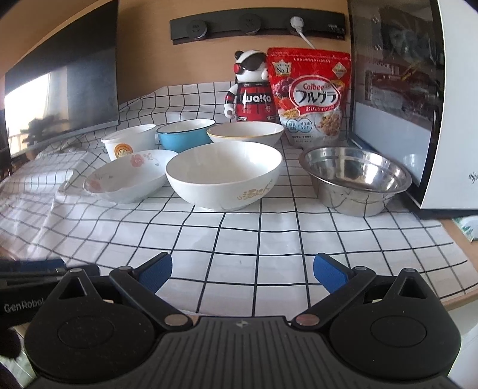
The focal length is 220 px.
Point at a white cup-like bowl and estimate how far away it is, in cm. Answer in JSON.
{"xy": [128, 142], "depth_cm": 43.3}
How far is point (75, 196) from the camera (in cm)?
35.2
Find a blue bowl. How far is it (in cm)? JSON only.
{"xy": [185, 134], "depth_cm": 43.3}
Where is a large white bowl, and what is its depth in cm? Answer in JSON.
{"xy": [224, 175], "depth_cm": 37.0}
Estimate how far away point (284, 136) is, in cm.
58.9
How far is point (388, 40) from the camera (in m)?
0.268
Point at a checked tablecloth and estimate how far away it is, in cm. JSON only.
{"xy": [239, 254], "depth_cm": 23.3}
